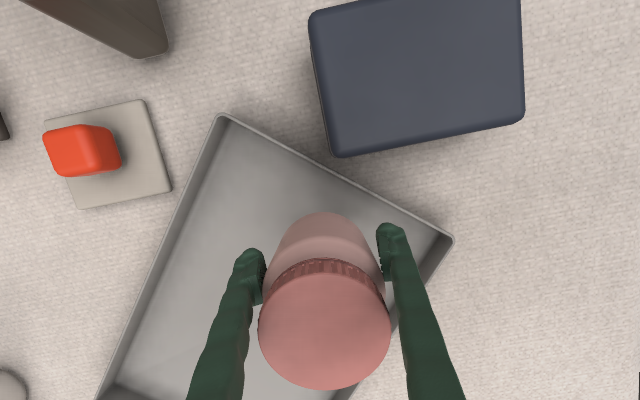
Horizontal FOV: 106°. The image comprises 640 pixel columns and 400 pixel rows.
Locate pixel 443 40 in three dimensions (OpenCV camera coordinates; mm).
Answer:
(81, -105, 158)

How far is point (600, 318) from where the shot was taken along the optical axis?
26.5 cm

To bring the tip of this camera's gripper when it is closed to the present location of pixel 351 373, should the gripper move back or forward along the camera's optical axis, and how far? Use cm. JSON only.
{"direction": "back", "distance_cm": 6.0}

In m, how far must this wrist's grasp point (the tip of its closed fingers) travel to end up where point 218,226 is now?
0.131

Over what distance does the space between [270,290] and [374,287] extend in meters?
0.048

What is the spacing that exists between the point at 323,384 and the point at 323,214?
98 mm

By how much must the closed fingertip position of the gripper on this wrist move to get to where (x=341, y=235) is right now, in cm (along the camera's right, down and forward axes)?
(1.1, -1.7, -3.5)

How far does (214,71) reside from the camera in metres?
0.223

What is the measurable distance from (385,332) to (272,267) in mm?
63

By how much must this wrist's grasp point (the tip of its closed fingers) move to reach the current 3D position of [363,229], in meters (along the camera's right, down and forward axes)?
(0.044, -0.007, 0.077)

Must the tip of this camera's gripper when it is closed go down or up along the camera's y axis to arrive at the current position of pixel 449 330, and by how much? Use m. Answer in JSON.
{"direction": "down", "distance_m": 0.109}

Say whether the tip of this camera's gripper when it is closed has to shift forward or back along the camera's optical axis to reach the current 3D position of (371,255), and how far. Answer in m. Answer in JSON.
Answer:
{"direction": "back", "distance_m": 0.036}

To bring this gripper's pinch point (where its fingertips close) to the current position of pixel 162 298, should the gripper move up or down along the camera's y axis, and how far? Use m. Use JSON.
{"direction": "down", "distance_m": 0.071}

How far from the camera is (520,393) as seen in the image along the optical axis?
28.4 centimetres

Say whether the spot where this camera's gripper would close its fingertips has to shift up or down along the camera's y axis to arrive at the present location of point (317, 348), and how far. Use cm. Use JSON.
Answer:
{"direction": "down", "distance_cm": 2.9}

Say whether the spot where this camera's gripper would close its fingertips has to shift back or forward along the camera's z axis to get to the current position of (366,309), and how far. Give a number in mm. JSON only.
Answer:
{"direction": "back", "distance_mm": 67}

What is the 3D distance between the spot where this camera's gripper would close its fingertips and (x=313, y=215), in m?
0.027

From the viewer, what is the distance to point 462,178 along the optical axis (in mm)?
239

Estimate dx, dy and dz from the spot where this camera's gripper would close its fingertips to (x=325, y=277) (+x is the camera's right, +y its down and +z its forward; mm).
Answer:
(2, -4, -69)

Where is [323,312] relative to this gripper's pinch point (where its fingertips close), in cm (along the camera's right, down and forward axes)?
(0.1, 1.2, -6.6)
